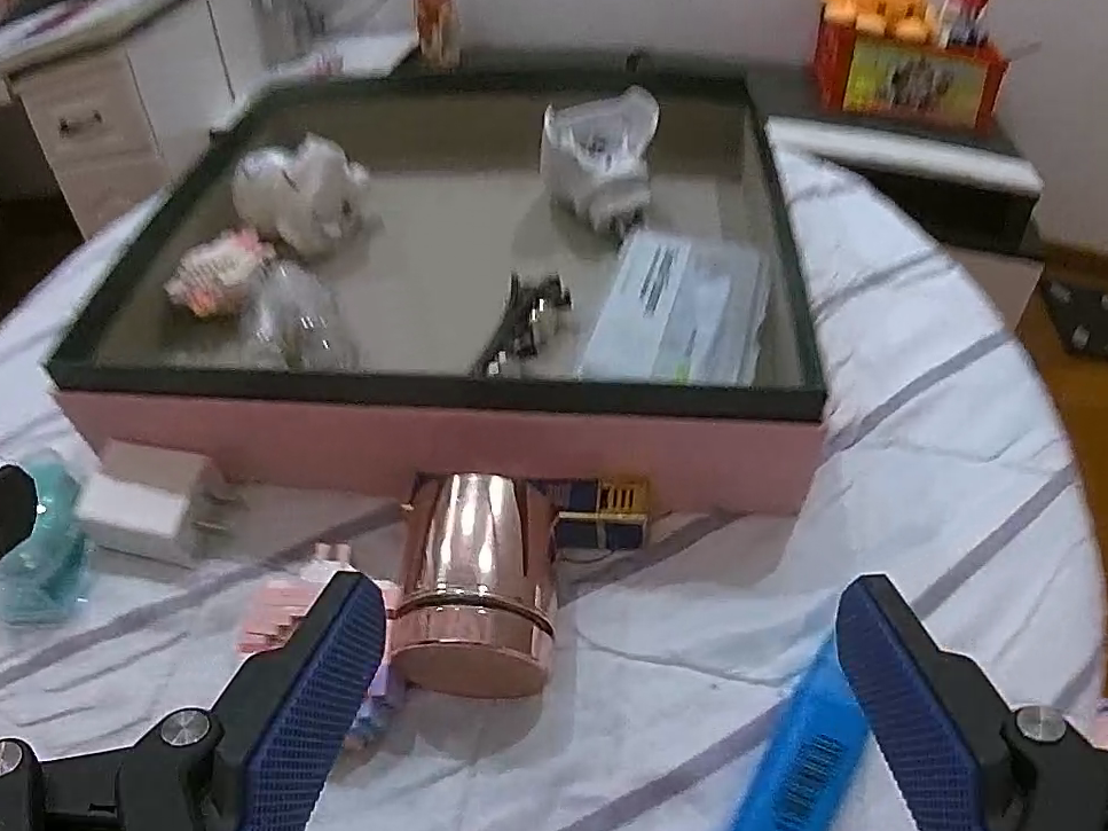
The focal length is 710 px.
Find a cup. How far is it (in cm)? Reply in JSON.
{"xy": [484, 592], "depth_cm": 17.5}
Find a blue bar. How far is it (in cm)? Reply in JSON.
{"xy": [787, 809], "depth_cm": 15.7}
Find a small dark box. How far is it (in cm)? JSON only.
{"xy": [610, 508], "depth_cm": 21.7}
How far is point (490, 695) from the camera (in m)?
0.19
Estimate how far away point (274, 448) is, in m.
0.22
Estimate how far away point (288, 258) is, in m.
0.32
